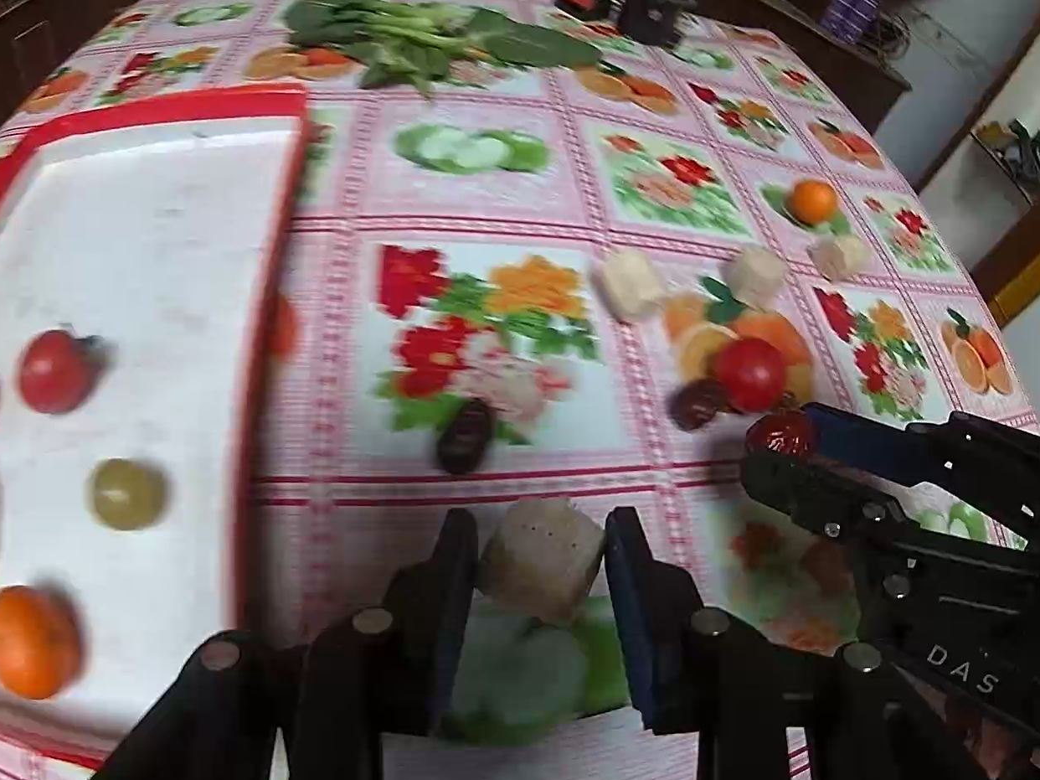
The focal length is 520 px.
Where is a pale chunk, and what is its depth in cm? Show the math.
Pixel: (543, 559)
Edges: (495, 533), (593, 581)
Size in pixels = sqrt((593 - 495)**2 + (581 - 533)**2) = 109 px
True size ~ 2.4 cm
Depth = focal length * true size / size in pixels = 520 * 2.4 / 109 = 11.4 cm
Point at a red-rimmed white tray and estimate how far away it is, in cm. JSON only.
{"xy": [133, 226], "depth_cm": 18.1}
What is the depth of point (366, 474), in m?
0.161
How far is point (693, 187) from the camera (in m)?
0.293
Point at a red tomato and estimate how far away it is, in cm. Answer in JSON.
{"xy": [752, 374], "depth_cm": 19.5}
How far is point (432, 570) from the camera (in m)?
0.095
